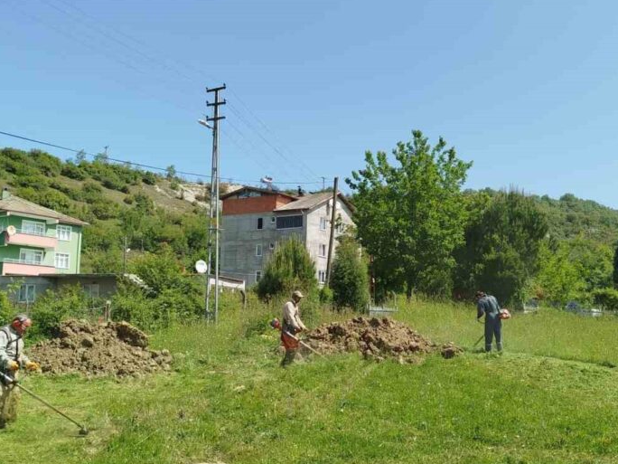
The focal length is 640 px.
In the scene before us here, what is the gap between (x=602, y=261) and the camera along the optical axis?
7619cm

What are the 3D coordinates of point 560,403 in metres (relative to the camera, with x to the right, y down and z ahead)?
(4.24, 2.90, 10.37)

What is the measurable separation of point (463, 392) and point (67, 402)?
7.36 metres

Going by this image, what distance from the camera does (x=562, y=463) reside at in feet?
24.4

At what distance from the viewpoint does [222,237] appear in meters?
60.2

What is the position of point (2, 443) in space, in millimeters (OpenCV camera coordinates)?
(-4224, 2933, 9176)

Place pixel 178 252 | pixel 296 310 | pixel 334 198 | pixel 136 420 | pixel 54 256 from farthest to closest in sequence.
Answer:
pixel 178 252 → pixel 54 256 → pixel 334 198 → pixel 296 310 → pixel 136 420

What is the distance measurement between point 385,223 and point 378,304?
492cm

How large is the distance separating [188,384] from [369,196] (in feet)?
90.8

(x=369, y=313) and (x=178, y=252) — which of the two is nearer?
(x=369, y=313)

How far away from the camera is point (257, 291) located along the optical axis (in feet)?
96.6

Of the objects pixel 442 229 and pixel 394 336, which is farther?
pixel 442 229

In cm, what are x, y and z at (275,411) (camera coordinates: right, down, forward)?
(-53, 288, 1027)

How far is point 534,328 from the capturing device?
22919 mm

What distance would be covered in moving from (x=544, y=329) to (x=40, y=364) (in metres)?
16.5

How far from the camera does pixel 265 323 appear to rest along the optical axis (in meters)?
22.8

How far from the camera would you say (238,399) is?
36.5ft

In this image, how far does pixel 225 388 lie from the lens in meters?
12.4

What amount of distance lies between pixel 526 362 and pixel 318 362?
16.4 ft

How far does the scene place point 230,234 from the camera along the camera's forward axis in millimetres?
59381

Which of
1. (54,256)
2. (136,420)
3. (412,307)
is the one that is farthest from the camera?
(54,256)

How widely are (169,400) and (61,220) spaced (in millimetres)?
49967

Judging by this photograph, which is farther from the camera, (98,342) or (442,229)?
(442,229)
